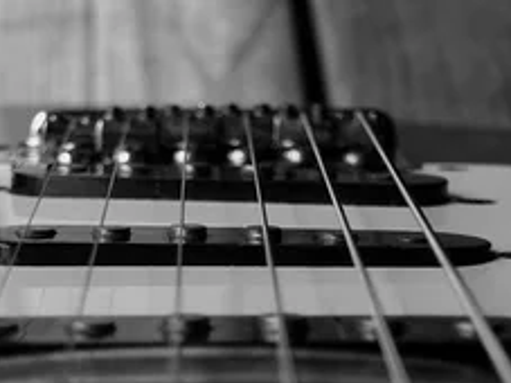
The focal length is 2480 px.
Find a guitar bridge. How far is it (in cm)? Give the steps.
Location: (214, 156)
Opposite edges: (21, 152), (444, 183)
Span in pixels = √((444 - 21)² + (183 - 152)²) = 424 px
Real span ≈ 8.1 cm
Distance from the camera = focal length · real span / span in pixels = 2480 · 8.1 / 424 = 47.4 cm
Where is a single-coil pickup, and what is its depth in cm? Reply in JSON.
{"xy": [210, 246], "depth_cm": 37.9}
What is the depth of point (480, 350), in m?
0.317
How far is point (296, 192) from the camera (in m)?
0.441
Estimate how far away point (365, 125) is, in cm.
49.8
